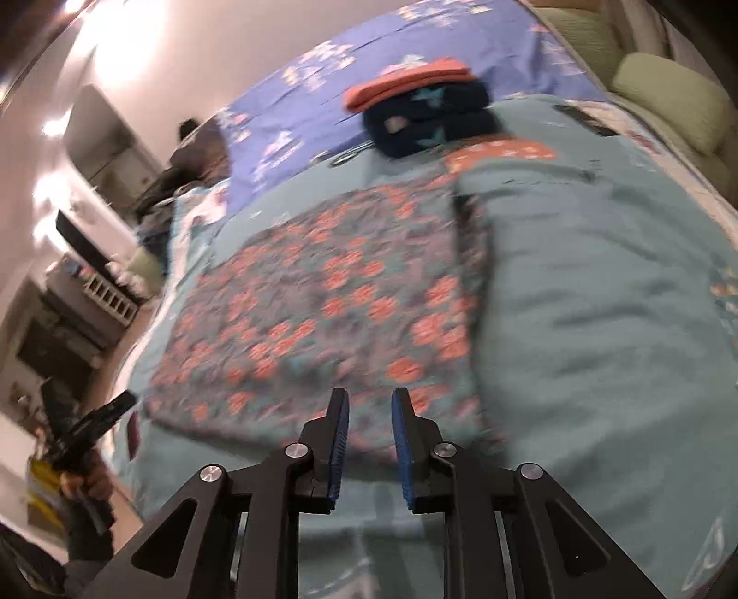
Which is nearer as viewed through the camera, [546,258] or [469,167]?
[546,258]

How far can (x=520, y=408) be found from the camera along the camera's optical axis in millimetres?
117

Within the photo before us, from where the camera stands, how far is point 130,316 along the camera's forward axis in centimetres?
305.2

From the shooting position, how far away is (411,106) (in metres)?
0.297

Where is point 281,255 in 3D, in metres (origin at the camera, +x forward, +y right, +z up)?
(0.309, -0.102, 0.080)

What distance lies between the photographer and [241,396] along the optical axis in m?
0.206

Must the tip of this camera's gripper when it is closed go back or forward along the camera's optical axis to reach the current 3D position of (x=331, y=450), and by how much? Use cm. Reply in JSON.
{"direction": "back", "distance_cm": 5.0}

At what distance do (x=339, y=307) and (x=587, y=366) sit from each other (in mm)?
164

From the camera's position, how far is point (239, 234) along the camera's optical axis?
1.604ft

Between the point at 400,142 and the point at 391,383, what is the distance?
0.333 meters

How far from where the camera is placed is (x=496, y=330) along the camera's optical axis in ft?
0.475

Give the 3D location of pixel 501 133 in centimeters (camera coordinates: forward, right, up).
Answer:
(28.5, 17.3, 25.3)

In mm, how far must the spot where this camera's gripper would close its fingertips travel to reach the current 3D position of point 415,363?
36

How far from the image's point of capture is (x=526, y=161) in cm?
22.1

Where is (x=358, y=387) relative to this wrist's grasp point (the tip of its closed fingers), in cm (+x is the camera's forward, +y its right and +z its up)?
(3.1, -0.8, 0.0)

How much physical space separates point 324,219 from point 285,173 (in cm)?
64.9

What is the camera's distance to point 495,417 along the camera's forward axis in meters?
0.121

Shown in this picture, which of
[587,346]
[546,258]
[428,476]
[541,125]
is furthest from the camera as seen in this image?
[541,125]

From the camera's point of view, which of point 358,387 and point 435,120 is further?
point 435,120

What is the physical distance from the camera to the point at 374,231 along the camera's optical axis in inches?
9.52

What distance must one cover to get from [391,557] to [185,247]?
4.245 feet

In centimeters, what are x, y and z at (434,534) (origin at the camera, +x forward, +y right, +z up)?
(10.1, 2.9, -9.5)

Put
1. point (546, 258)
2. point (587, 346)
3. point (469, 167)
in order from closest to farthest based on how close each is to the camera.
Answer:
point (587, 346), point (546, 258), point (469, 167)

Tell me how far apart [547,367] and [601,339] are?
0.036m

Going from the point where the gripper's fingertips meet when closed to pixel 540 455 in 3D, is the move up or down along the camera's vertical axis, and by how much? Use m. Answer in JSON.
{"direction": "down", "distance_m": 0.022}

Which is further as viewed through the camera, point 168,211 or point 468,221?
point 168,211

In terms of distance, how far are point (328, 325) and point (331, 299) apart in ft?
0.076
